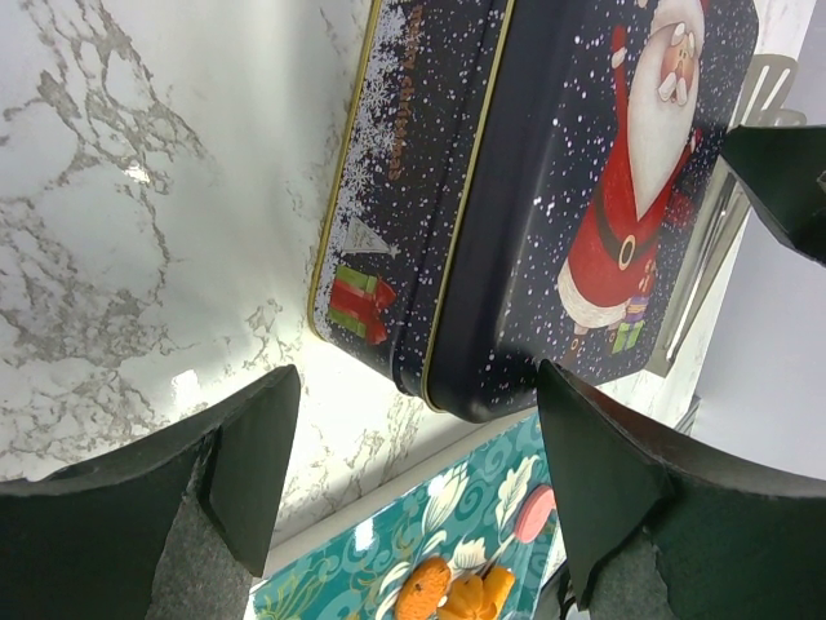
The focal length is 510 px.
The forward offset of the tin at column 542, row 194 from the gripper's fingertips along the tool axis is 0.8 inches.
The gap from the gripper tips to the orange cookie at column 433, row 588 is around 7.5 inches.
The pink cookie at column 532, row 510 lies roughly 10.3 inches from the fingertips.
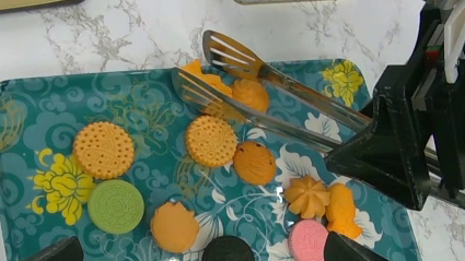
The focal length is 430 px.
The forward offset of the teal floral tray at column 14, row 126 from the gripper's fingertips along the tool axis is 6.9 inches.
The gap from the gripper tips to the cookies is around 8.6 inches.
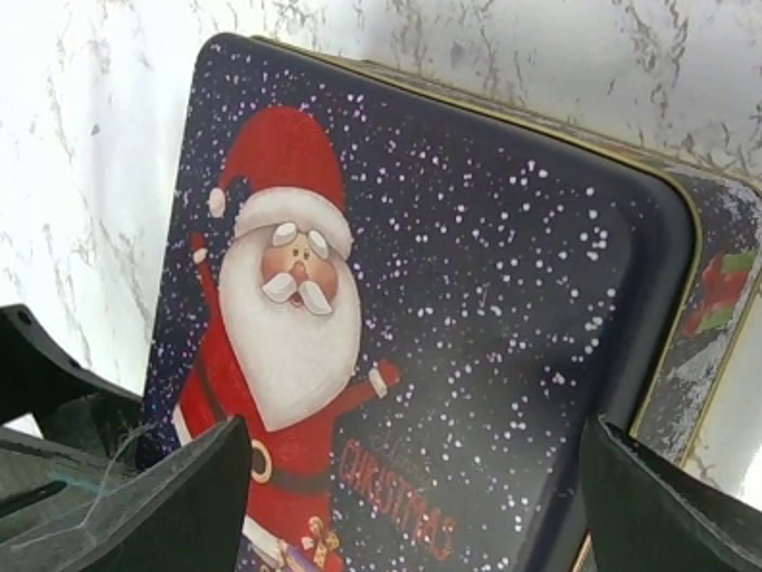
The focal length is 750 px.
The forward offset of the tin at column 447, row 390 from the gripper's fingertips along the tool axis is 0.8 inches.
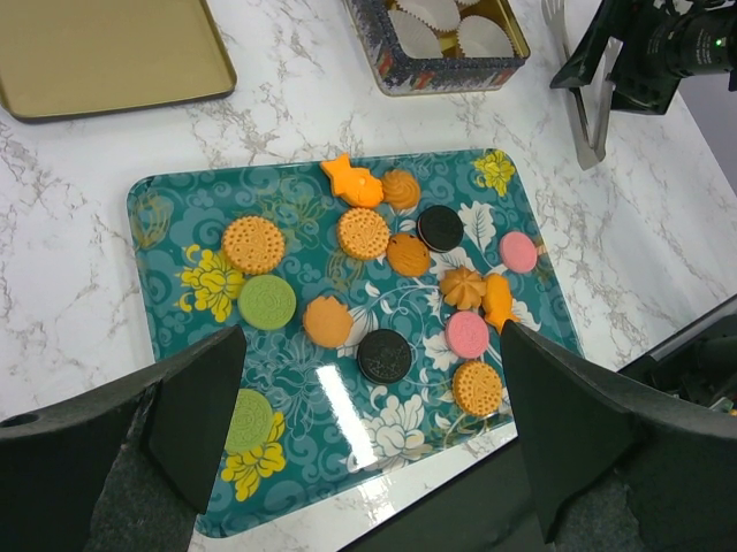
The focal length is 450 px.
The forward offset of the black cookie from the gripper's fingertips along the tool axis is 4.1 inches.
